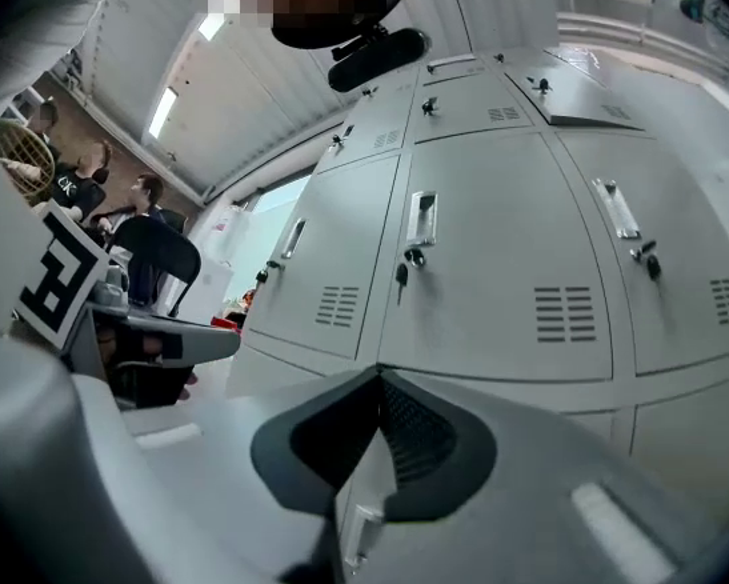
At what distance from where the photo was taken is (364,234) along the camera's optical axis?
12.60 inches

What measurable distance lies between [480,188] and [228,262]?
157.3cm

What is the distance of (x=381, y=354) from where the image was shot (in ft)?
0.775

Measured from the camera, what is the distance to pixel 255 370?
0.338 metres

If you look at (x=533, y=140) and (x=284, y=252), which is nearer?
(x=533, y=140)

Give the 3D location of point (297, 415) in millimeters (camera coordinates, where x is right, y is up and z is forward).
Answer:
(-25, -45, 68)

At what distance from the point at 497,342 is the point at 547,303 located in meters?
0.068

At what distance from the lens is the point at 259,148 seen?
1.929 m

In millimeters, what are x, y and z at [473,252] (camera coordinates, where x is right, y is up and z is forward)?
(133, 47, 220)

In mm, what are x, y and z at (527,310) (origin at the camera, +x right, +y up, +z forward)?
(167, -22, 171)

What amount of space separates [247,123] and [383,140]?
2.301 meters

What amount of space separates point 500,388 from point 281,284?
38.1 cm

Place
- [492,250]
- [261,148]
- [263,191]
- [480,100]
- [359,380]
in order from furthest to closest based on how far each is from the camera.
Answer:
[263,191] > [261,148] > [480,100] > [492,250] > [359,380]

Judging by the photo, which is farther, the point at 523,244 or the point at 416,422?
the point at 523,244

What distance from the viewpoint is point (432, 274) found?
0.238 m

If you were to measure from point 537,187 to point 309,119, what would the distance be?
6.948 ft

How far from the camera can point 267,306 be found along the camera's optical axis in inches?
15.13

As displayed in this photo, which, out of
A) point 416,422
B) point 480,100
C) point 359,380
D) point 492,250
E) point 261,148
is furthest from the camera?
point 261,148

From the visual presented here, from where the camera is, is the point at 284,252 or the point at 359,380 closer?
the point at 359,380

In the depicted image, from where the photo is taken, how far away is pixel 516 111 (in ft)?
0.829

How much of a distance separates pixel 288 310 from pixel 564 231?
0.424 m

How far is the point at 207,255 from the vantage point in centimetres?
113.5

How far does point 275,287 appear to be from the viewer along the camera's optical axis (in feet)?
1.286
